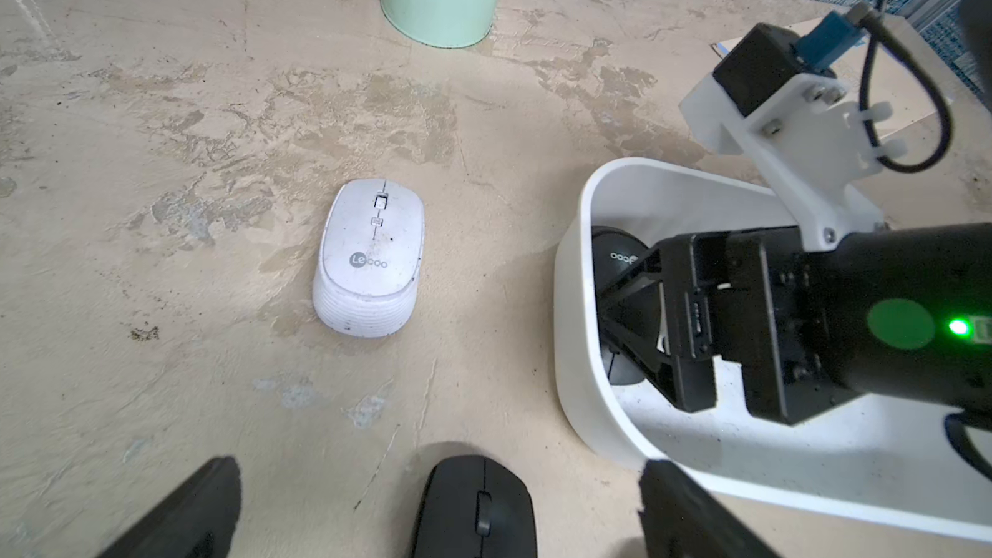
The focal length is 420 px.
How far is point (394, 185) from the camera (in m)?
0.27
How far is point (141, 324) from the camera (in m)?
0.21
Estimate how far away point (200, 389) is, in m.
0.21
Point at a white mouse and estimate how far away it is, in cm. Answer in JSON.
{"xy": [370, 254], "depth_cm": 22.5}
